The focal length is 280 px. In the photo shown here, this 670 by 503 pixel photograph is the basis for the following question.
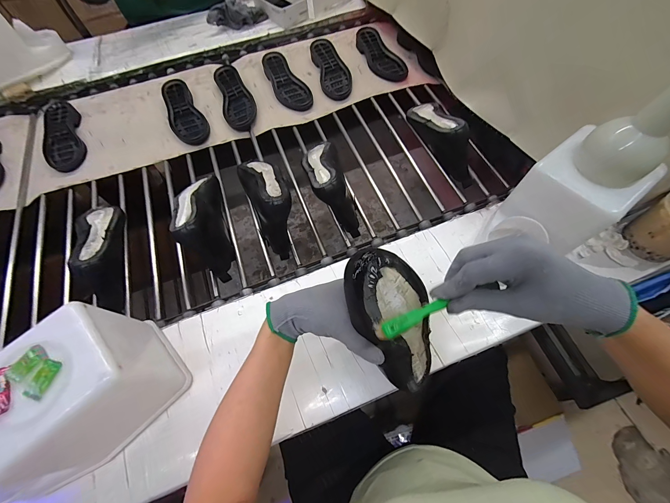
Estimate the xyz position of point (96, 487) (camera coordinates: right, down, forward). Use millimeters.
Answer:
(-331, 328, 391)

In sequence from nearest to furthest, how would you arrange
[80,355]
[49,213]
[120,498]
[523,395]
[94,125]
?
[80,355], [120,498], [49,213], [94,125], [523,395]

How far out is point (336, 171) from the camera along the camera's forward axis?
1.816ft

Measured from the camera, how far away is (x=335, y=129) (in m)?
0.756

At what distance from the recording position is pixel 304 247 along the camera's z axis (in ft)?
2.545

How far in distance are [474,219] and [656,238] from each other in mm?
283

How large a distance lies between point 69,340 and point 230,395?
0.205 m

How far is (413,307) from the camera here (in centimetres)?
29.7

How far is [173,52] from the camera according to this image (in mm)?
891

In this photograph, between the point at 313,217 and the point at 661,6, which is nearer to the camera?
the point at 661,6

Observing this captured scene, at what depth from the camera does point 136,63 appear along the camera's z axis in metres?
0.875

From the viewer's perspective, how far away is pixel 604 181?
40.1 centimetres

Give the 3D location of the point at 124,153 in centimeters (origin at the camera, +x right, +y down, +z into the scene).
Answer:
(-55.4, -25.7, 74.0)

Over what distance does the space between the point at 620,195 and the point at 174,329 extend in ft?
2.330

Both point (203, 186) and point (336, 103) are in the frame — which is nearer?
point (203, 186)

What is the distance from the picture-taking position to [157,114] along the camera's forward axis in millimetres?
805

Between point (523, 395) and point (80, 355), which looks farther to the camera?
point (523, 395)

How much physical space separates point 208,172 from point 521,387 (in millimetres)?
1120

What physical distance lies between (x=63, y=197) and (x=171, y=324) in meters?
0.488

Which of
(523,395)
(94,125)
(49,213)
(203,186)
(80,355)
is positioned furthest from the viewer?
(523,395)

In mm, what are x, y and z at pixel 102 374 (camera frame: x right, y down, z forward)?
(-255, 135, 309)

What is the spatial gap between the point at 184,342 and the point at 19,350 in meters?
0.189

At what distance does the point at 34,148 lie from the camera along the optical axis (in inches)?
29.70
